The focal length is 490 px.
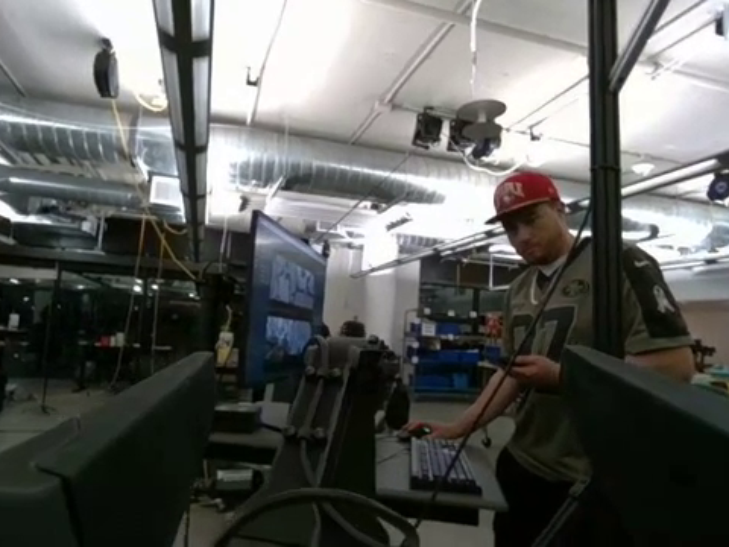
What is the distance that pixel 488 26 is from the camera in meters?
3.130

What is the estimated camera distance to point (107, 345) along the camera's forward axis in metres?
5.606

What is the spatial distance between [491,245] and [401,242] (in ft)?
3.573

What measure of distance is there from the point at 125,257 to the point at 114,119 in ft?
7.160

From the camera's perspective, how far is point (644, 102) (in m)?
3.742

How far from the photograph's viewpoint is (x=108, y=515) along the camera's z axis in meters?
0.064

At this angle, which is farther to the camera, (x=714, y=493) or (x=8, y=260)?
(x=8, y=260)

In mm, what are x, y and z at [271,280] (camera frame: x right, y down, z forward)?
(-242, 18, 1258)

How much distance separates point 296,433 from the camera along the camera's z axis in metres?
0.380

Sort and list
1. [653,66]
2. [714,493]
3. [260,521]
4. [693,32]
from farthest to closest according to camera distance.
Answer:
1. [653,66]
2. [693,32]
3. [260,521]
4. [714,493]

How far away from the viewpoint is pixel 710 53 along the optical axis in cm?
322.7

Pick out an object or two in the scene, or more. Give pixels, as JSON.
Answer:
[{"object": "person", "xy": [565, 321]}]

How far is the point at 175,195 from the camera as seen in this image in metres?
4.989

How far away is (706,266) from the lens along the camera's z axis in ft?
19.018

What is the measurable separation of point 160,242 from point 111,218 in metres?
0.742

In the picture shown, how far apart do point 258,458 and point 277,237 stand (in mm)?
554

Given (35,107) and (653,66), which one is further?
(35,107)

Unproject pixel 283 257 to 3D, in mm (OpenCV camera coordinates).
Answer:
(-226, -44, 1348)
